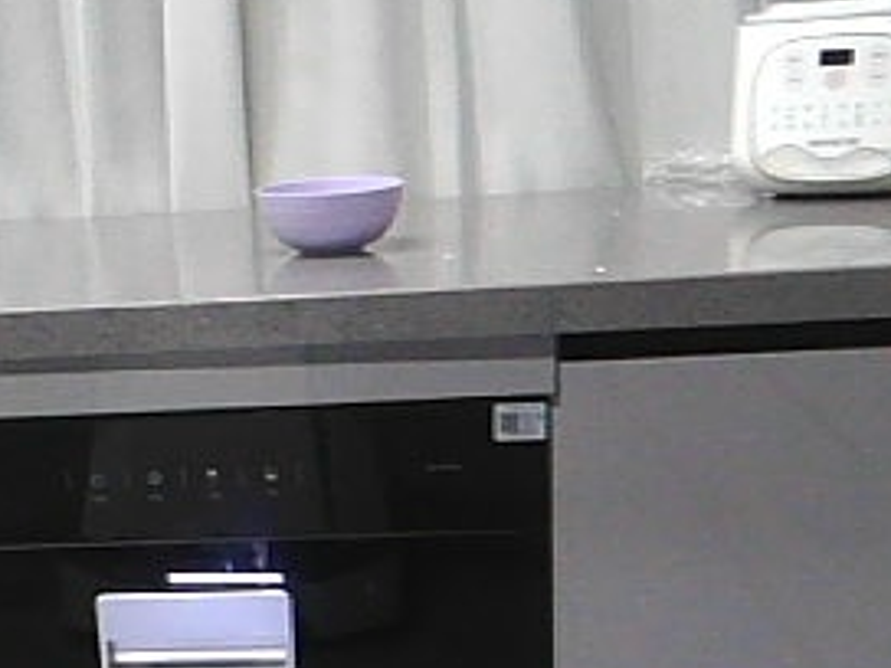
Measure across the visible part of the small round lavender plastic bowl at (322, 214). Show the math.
True size ≈ 11.5 cm
Opposite edges: (263, 214), (394, 214)
Size in the image = 394 − 263 = 131 px
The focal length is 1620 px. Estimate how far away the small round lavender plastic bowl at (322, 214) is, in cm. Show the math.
Distance = focal length × true size ÷ size in the image = 1620 × 11.5 ÷ 131 = 142.2 cm
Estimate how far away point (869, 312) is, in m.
1.18
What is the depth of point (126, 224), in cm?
175.7
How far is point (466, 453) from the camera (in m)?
1.25
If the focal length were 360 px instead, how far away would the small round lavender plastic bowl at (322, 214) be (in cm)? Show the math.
Distance = focal length × true size ÷ size in the image = 360 × 11.5 ÷ 131 = 31.6 cm
